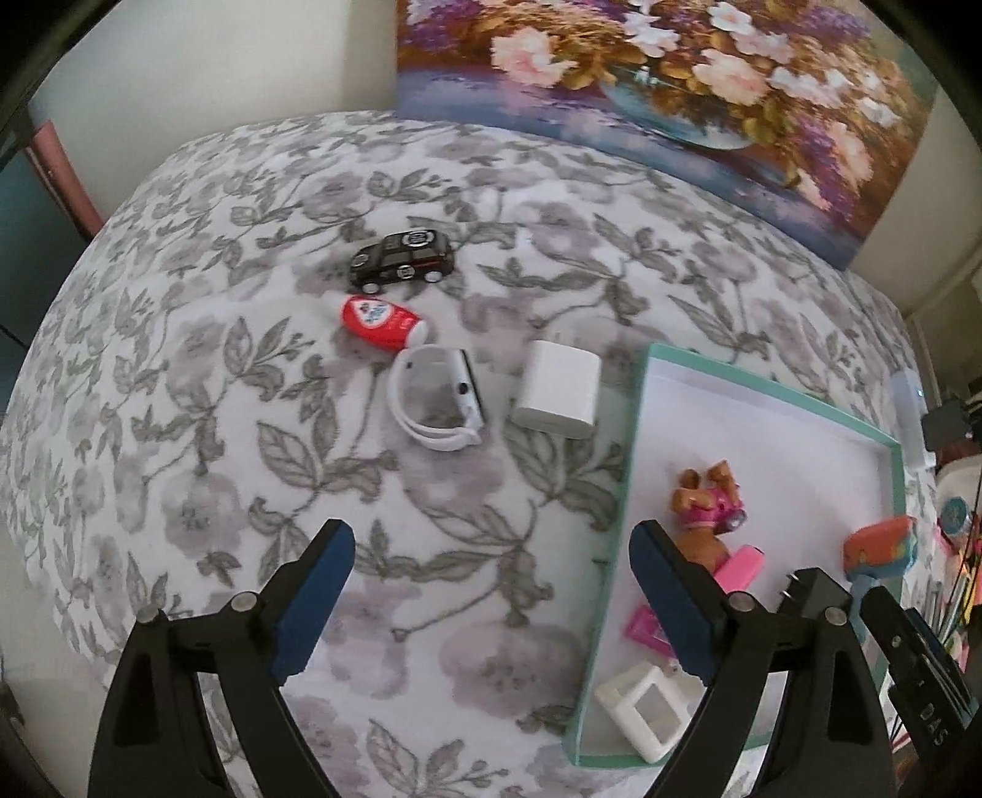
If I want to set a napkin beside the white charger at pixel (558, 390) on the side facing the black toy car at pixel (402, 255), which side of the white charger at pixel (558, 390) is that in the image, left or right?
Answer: Left
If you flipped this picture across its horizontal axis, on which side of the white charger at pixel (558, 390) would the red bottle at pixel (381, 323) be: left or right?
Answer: Left
